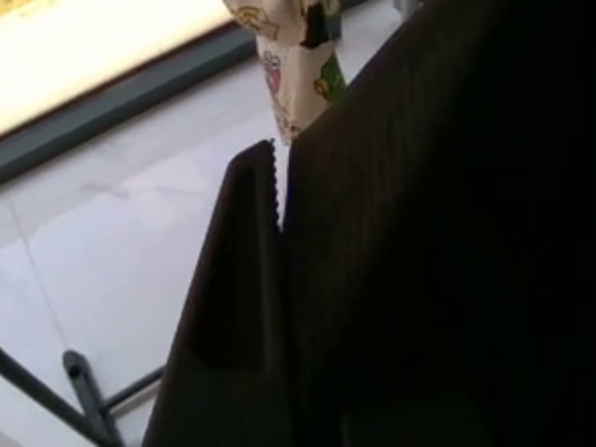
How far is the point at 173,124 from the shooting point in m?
1.19

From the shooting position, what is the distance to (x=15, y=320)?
1009mm

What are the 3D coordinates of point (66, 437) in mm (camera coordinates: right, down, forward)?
(-325, 302, 920)

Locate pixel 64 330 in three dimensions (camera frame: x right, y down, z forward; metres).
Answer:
(-0.360, 0.165, 1.001)

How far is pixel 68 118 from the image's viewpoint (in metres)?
1.15

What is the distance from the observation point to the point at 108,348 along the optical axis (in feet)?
3.24

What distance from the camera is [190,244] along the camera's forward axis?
1.07m

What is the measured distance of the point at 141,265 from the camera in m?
1.05

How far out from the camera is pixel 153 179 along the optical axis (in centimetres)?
113.2

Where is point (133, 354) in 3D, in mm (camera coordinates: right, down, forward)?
(-246, 195, 984)

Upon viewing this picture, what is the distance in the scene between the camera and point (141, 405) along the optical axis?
956 mm

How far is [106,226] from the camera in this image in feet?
3.57
